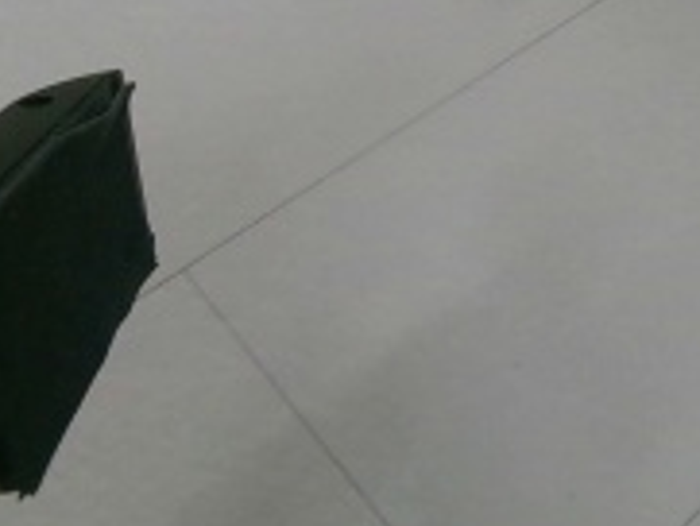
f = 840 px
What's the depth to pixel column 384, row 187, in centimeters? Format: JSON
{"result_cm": 17.3}
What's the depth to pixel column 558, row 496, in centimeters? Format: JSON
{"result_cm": 14.2}
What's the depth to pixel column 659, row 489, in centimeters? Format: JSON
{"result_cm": 14.2}
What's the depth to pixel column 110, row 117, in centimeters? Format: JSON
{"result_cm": 9.5}
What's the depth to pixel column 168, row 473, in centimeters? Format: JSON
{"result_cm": 14.6}
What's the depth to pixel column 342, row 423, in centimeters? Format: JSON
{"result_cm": 14.9}
